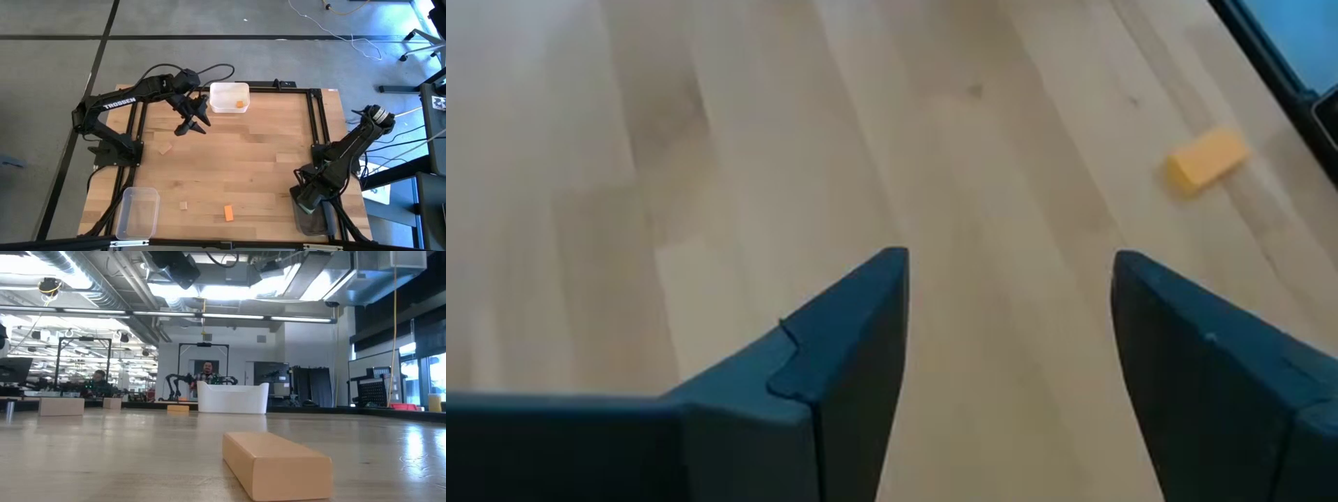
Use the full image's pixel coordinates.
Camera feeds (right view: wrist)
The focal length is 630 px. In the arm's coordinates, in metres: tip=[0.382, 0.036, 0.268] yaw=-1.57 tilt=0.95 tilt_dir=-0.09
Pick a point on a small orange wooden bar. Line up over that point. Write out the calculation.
Small orange wooden bar: pixel (1207, 161)
Going straight down, the gripper lands at: (913, 488)
Error right in the image ≈ 0.202 m
Error up in the image ≈ 0.211 m
Image right, in the arm's axes = (cos(yaw), sin(yaw)) = (cos(-1.57), sin(-1.57)) = (0.001, -1.000)
Image up, in the arm's axes = (-sin(yaw), cos(yaw)) = (1.000, 0.001)
Move = error right × image right + error up × image up = 0.202 × (0.001, -1.000) + 0.211 × (1.000, 0.001) = (0.211, -0.202) m
Goal = tip + move = (0.382, 0.036) + (0.211, -0.202) = (0.593, -0.166) m
Distance to move = √(0.211² + (-0.202)²) = 0.292 m
Lined up before moving (within 0.02 m)? 0.292 ≥ 0.02, so no
